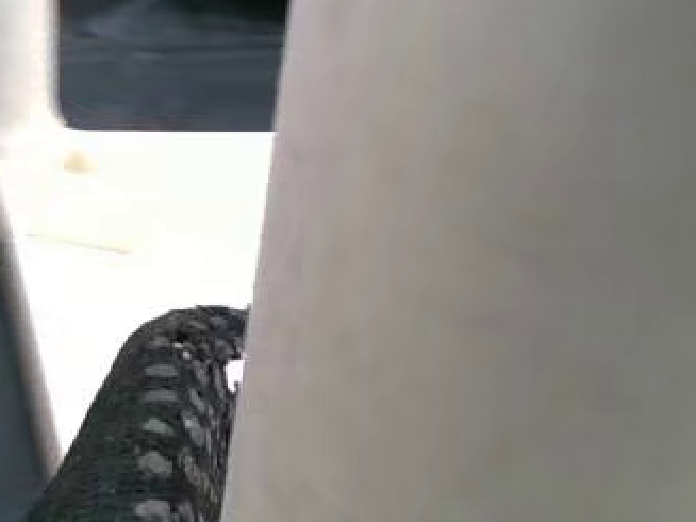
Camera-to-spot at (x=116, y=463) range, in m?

The spot at (x=116, y=463) sits about 0.063m away.

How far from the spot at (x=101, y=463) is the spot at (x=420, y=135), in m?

~0.034m

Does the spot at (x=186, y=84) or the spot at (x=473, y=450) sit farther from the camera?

The spot at (x=186, y=84) is deeper.

